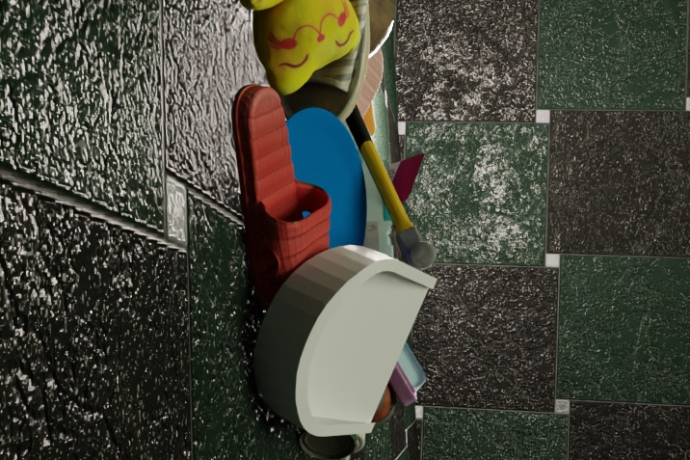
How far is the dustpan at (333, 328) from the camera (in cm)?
89.5
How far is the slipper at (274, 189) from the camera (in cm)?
84.3
